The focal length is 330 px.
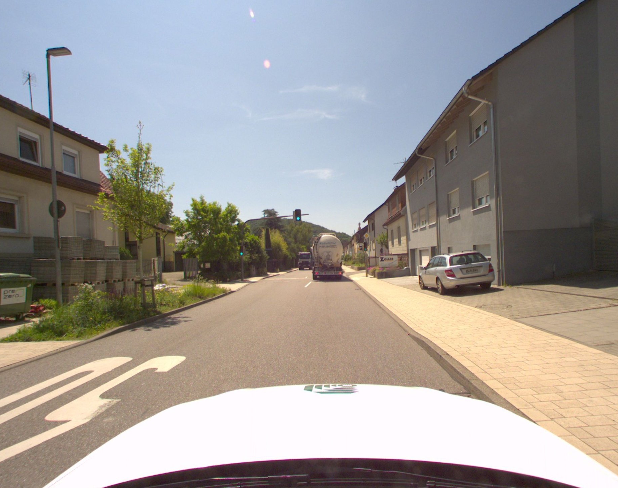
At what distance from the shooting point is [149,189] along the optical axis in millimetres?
10774

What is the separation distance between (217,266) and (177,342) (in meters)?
23.3

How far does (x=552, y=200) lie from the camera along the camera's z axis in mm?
11025

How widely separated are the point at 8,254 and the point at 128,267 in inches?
151

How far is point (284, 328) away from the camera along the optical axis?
7437mm

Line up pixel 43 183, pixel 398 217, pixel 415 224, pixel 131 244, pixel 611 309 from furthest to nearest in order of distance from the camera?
pixel 131 244 > pixel 398 217 > pixel 415 224 > pixel 43 183 > pixel 611 309

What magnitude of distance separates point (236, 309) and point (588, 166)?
13096 mm

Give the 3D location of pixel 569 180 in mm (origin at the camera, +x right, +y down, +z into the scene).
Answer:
(9129, -2186, 11006)

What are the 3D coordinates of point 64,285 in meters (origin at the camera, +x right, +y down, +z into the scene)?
(-8.16, 1.40, 11.31)

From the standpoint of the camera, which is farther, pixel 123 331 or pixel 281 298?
pixel 281 298

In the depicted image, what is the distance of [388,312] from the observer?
9117 mm

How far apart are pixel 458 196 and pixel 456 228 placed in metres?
1.55

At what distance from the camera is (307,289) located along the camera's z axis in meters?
18.5

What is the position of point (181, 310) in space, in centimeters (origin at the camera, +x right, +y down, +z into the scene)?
(-413, 217, 1077)

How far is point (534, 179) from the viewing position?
11.1 meters

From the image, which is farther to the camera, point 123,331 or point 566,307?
point 123,331

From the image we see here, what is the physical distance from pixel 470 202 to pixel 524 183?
2801 millimetres

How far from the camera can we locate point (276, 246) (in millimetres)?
53762

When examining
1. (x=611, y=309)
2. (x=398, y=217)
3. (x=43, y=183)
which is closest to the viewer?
(x=611, y=309)

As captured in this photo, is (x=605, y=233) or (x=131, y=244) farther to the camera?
(x=131, y=244)

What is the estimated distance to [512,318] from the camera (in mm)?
6290

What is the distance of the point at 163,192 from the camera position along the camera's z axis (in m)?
10.2

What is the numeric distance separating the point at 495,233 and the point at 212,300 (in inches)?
451
